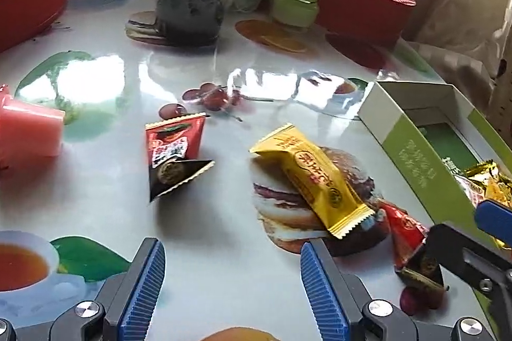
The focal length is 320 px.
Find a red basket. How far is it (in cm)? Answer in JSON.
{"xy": [364, 7], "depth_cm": 34.8}
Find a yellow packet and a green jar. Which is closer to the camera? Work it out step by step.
Yellow packet: at (300, 159), depth: about 18.4 cm
Green jar: at (294, 7), depth: about 32.7 cm
Depths: 18.4 < 32.7
Closer: yellow packet
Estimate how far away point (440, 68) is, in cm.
55.2
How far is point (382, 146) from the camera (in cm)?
23.9
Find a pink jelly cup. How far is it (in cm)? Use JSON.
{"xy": [22, 131], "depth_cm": 14.4}
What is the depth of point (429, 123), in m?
0.28
